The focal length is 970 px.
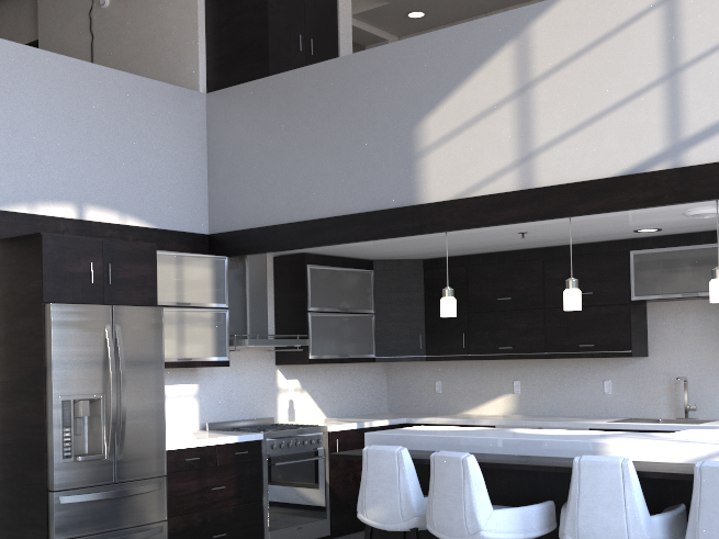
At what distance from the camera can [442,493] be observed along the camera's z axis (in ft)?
15.3

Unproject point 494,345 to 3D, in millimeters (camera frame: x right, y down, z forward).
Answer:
(1140, 643, 8241)

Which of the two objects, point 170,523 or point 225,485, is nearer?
point 170,523

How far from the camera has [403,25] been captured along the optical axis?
9.61 m

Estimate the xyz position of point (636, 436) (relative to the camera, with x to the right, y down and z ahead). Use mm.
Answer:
(1471, 889, 5179)

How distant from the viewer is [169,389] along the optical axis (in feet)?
23.4

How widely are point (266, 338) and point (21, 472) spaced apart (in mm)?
2389

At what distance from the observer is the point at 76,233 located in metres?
6.55

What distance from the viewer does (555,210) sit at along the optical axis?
5.76 meters

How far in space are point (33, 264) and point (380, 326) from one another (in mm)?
3651

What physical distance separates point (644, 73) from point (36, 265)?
362 centimetres

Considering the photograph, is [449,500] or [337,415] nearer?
[449,500]

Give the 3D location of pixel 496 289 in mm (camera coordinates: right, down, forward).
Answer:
(1156, 171, 8262)

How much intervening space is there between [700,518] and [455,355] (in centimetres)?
445

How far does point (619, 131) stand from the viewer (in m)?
5.58

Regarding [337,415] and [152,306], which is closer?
[152,306]

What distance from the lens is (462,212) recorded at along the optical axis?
6.14 m

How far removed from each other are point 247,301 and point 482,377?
2413 millimetres

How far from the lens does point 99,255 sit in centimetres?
596

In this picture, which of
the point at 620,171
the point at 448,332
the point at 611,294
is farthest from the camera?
the point at 448,332

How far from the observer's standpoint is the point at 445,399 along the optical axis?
350 inches

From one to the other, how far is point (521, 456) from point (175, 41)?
456cm

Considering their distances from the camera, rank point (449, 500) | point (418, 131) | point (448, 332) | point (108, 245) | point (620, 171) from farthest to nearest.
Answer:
point (448, 332)
point (418, 131)
point (108, 245)
point (620, 171)
point (449, 500)
